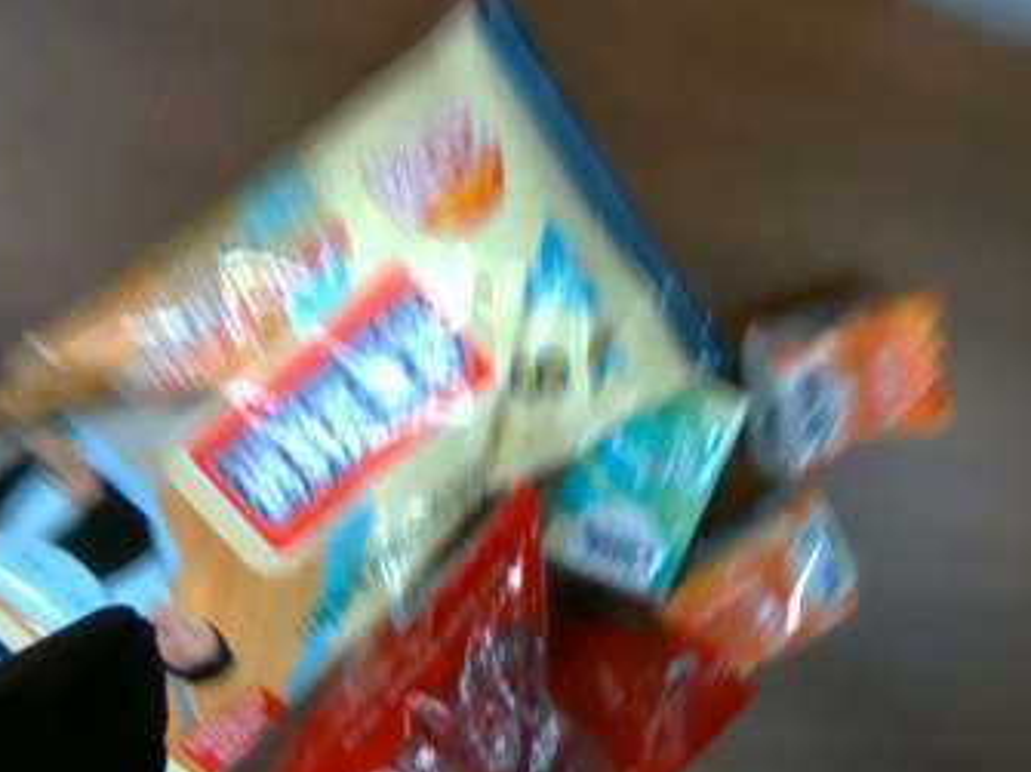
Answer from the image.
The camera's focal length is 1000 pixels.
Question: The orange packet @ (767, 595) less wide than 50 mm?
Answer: no

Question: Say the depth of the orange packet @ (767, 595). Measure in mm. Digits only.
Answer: 360

